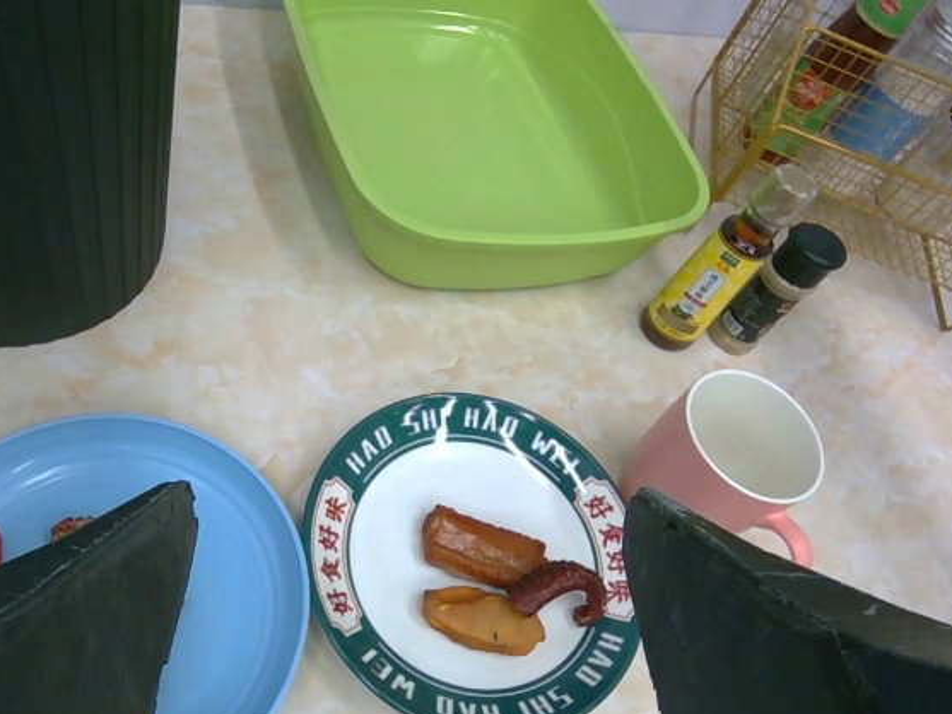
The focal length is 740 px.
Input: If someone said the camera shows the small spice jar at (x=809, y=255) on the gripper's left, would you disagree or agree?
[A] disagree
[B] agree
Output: [A]
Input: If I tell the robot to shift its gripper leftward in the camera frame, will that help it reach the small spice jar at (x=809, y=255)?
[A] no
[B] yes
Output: [A]
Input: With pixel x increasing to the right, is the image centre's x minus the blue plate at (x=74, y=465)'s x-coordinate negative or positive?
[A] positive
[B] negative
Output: [A]
